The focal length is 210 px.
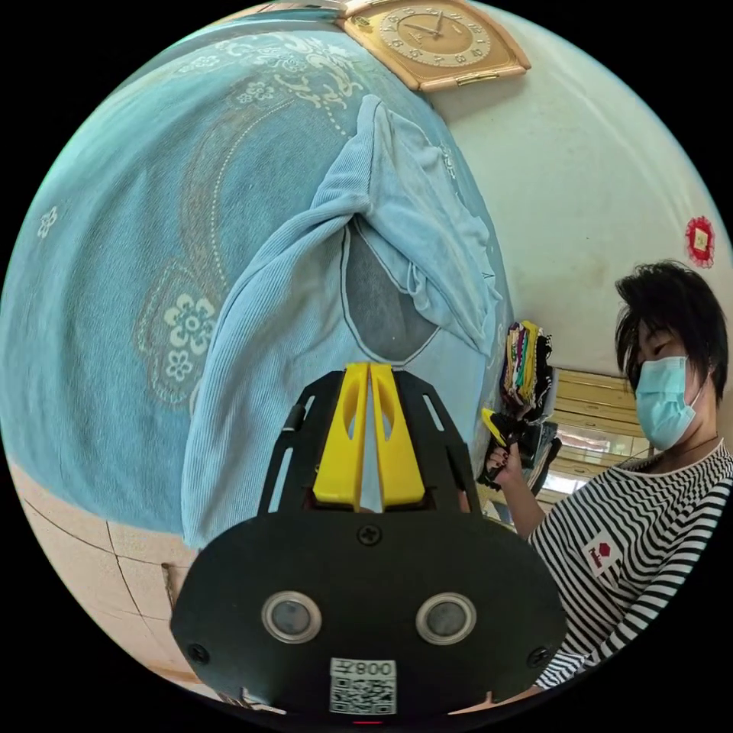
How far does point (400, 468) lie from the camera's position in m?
0.07

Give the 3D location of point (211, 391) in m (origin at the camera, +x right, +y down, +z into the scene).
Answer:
(-0.114, 0.014, 0.129)

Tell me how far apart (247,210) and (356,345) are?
186 millimetres

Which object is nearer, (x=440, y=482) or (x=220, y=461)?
(x=440, y=482)

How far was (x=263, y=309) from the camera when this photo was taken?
14.5cm

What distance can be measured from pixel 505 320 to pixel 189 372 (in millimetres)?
1264

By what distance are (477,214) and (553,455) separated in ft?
4.18

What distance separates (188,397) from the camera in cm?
13.4

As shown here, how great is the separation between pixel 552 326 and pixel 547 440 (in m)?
0.84

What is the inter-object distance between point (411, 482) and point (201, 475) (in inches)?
6.80

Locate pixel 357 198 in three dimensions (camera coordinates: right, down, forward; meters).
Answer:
(-0.012, -0.188, 0.187)

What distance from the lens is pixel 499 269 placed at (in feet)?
2.70

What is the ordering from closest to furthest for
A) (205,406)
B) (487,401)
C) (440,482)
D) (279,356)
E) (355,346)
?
(440,482), (205,406), (279,356), (355,346), (487,401)

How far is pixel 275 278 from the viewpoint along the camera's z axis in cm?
14.6

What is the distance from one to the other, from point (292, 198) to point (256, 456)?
10.00 inches

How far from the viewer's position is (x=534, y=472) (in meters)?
0.93

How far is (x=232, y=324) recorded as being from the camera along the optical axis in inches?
5.32

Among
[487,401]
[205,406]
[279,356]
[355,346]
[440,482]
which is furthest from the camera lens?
[487,401]

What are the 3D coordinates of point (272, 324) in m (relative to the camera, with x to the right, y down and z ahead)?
(-0.078, -0.038, 0.160)

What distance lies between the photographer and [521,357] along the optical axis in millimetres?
1021

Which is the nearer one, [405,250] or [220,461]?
[220,461]

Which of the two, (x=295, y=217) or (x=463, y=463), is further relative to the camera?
(x=295, y=217)

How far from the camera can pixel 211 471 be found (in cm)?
13.6
